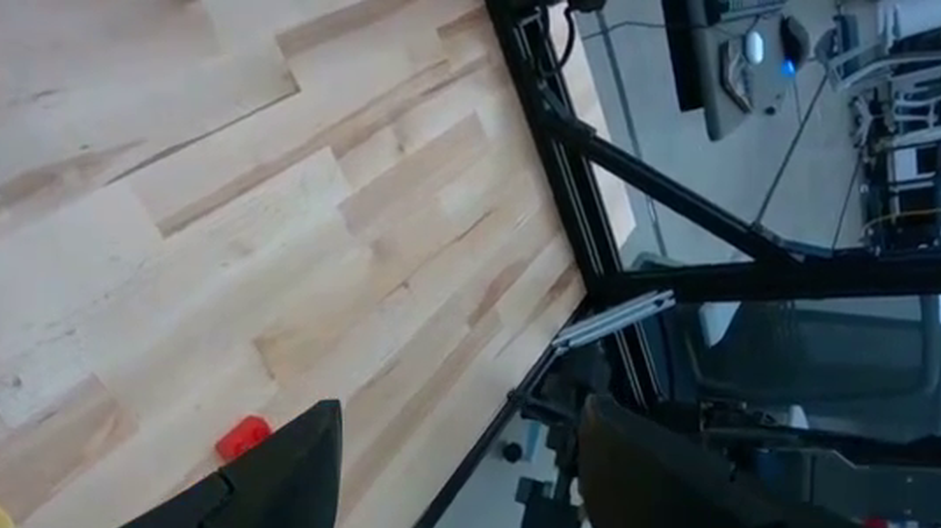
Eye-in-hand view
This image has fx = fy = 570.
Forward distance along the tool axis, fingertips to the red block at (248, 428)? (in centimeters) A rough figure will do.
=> ~24cm
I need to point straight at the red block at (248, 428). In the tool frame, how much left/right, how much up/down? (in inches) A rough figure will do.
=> Left: 5in; down: 6in
